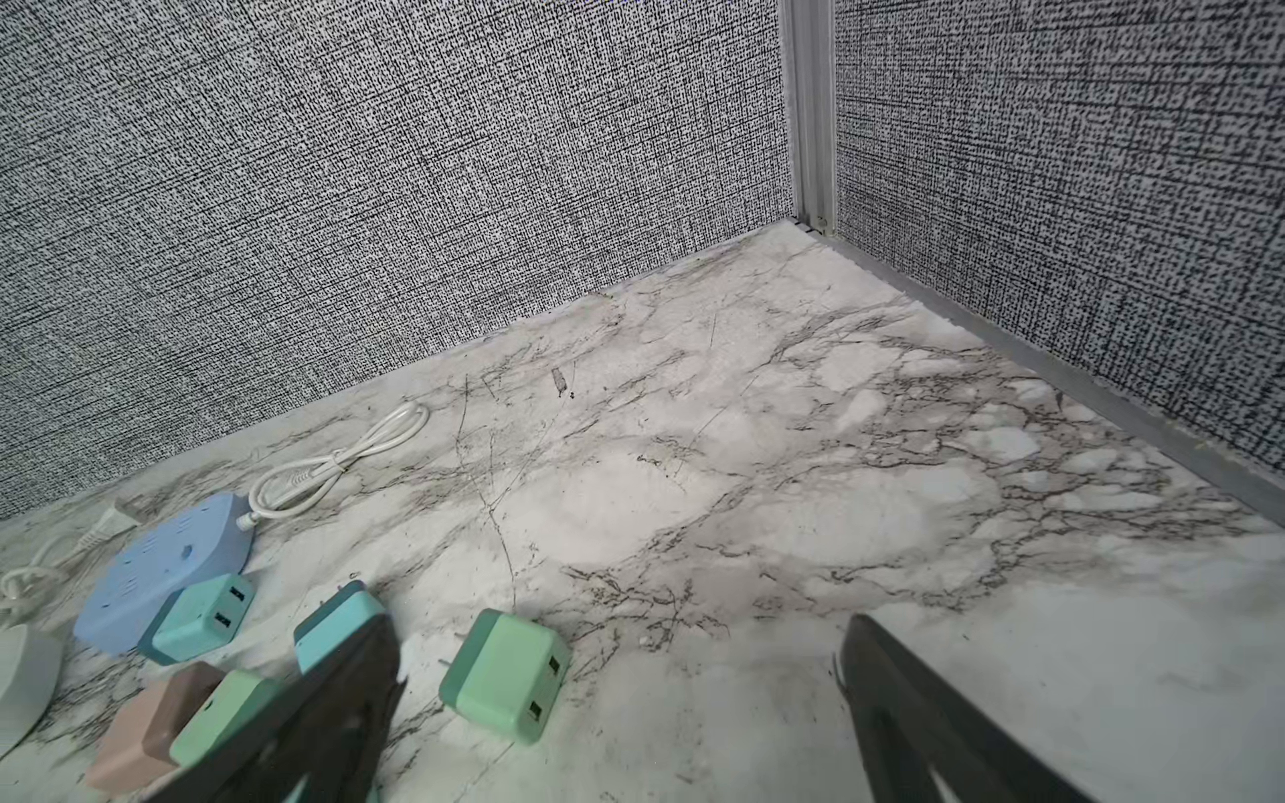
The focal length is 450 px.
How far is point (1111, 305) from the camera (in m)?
0.28
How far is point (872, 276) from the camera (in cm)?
38.6
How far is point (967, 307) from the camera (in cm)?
39.4
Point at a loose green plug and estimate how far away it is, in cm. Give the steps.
Position in the image: (503, 674)
Edge pixels: (458, 652), (558, 697)
Apparent size = sqrt((558 - 458)^2 + (697 - 652)^2) = 110 px
Real size ≈ 5.1 cm
Distance = focal length * real size / apparent size = 450 * 5.1 / 110 = 20.9 cm
